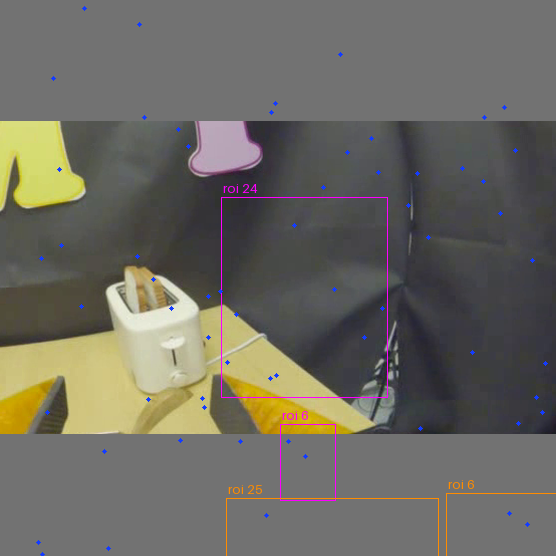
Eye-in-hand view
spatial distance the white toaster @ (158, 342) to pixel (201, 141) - 0.430 m
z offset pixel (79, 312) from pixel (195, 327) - 0.123 m
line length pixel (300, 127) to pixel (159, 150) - 0.324 m
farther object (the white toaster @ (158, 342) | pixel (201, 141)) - Pixel (201, 141)
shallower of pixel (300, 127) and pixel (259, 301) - Pixel (300, 127)
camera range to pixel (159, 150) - 0.557 m
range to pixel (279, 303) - 0.802 m
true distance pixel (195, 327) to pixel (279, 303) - 0.344 m
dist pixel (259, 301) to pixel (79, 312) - 0.418 m
